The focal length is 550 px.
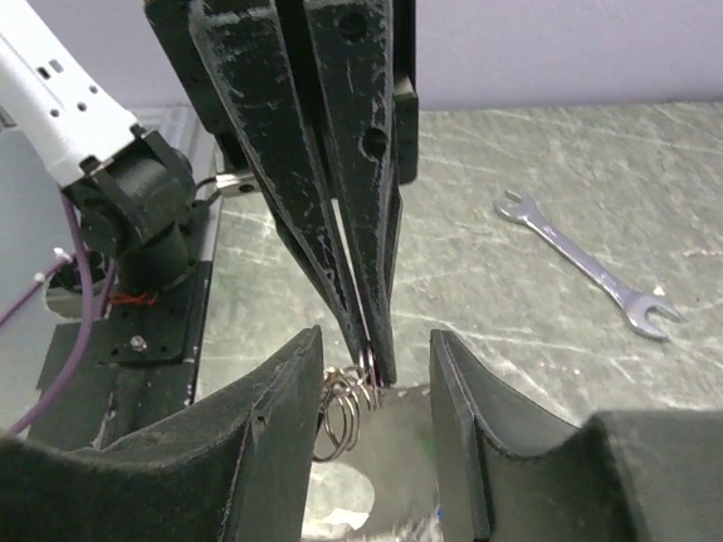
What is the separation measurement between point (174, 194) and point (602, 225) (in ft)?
1.411

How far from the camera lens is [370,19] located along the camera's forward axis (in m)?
0.137

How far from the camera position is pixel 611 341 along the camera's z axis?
1.566 feet

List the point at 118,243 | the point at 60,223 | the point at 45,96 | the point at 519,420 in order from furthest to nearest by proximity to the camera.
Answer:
the point at 60,223 > the point at 118,243 > the point at 45,96 > the point at 519,420

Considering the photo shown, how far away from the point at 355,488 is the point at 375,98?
32.6cm

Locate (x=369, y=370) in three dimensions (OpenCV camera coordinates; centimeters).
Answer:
(0.3, 3.2, 17.8)

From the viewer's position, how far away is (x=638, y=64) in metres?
0.723

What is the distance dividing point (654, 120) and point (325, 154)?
698mm

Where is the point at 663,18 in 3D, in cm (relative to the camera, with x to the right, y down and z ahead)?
(39.0, -32.6, 67.5)

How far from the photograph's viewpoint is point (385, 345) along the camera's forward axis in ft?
0.584

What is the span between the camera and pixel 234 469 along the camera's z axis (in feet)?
0.226

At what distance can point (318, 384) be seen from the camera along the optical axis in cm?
13.6

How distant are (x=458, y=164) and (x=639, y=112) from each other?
28.3cm

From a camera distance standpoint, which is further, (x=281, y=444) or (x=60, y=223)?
(x=60, y=223)

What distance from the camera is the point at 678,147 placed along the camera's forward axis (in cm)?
66.3

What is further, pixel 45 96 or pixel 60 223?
pixel 60 223

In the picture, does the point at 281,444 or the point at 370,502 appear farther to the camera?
the point at 370,502

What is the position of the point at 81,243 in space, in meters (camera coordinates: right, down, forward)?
(-0.216, -0.021, 0.435)

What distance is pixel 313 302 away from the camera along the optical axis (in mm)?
517

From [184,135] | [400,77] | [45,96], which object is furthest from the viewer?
[184,135]

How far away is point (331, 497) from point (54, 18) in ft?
1.981

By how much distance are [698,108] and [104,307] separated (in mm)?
774

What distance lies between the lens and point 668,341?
1.559 ft
